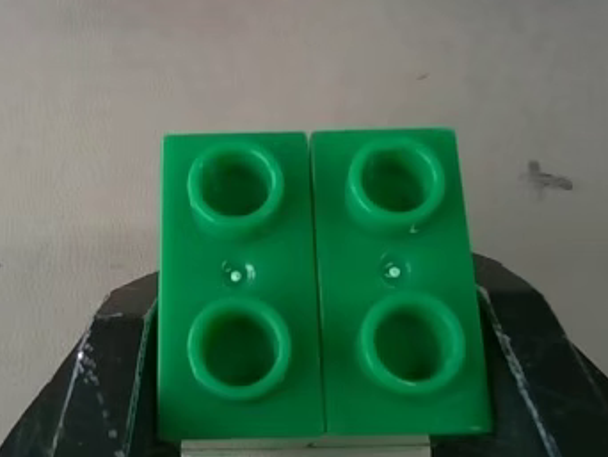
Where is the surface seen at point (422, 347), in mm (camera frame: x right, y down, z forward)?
(12, 13, 75)

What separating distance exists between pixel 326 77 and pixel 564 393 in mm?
81

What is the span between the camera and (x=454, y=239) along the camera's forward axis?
7.7 centimetres

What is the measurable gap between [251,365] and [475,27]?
0.094 meters

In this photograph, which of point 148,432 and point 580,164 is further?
point 580,164

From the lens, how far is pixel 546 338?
0.237ft

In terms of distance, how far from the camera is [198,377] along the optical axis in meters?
0.070

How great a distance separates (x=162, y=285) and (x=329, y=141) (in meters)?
0.025

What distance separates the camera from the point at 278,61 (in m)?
0.132

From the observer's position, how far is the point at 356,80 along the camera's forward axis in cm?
13.3

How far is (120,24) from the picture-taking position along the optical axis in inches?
5.19

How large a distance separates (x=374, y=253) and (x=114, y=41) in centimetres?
7.9

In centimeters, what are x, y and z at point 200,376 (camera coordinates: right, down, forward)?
(-1.0, 1.5, 7.0)

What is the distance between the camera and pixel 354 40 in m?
0.136

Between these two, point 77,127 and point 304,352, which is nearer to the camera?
point 304,352

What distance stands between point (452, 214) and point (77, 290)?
0.059 metres

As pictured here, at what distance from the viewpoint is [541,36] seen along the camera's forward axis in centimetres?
14.2

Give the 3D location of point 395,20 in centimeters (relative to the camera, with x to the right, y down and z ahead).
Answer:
(1.7, -4.0, 13.9)

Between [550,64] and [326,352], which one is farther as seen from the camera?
[550,64]

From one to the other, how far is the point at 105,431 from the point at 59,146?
7.1cm

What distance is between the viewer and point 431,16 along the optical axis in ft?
0.461
